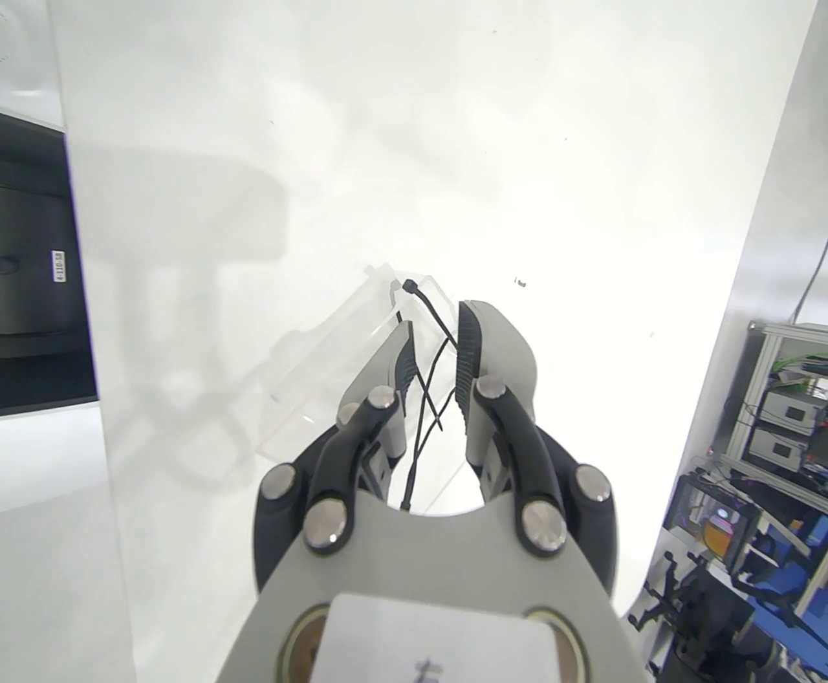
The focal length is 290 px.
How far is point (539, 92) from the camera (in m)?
0.176
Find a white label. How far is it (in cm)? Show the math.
Location: (372, 639)
Edge pixels: (322, 638), (554, 638)
Size in the image = 554 − 322 = 232 px
Real size ≈ 3.4 cm
Distance = focal length × real size ÷ size in the image = 290 × 3.4 ÷ 232 = 4.2 cm
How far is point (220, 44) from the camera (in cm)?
10.6
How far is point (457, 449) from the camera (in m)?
0.208
